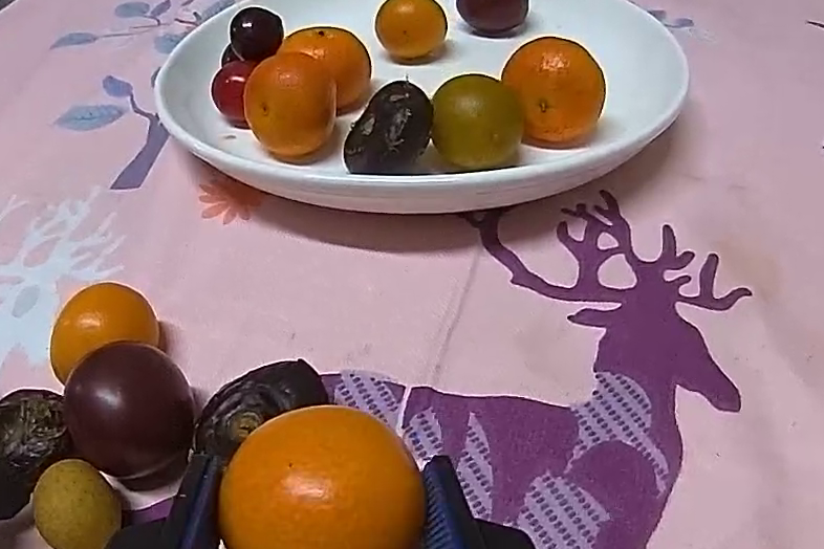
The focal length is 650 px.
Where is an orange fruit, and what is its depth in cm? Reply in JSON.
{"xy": [321, 493], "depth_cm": 10.3}
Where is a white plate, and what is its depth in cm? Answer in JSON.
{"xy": [647, 78], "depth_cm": 25.9}
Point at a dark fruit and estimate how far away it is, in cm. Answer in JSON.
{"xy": [391, 134], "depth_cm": 22.2}
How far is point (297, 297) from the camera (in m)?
0.220
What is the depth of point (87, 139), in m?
0.323
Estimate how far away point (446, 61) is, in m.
0.318
